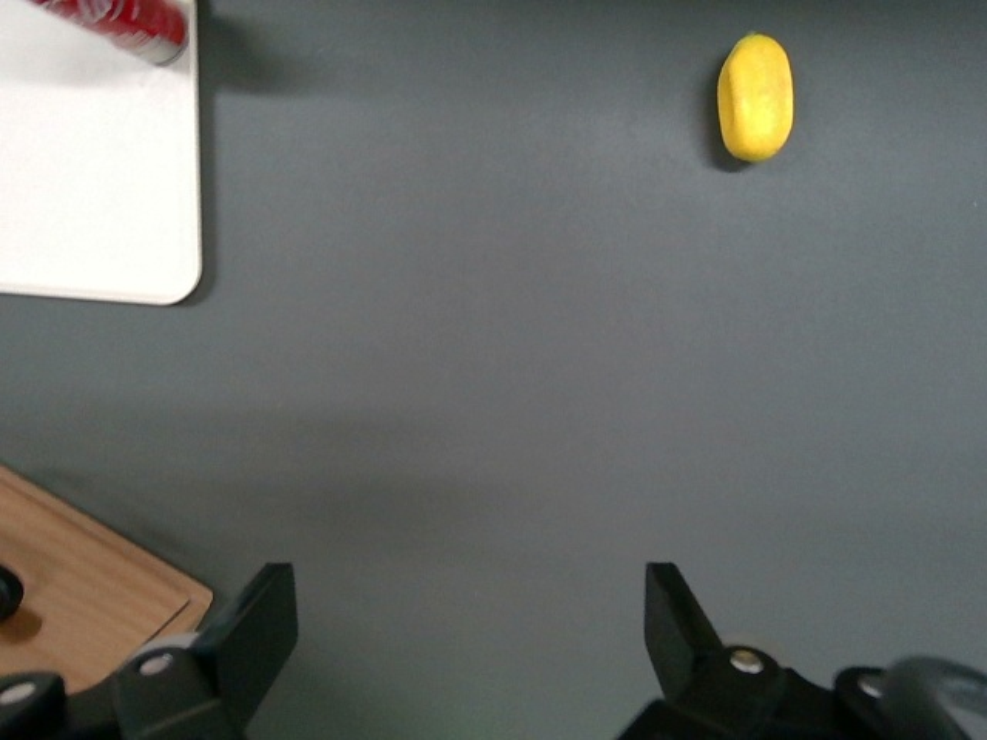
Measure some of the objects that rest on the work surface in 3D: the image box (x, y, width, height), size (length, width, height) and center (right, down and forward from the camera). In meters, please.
1. yellow mango: [717, 34, 77, 128]; [0.085, 0.048, 0.045]; [0.189, -0.199, 0.437] m

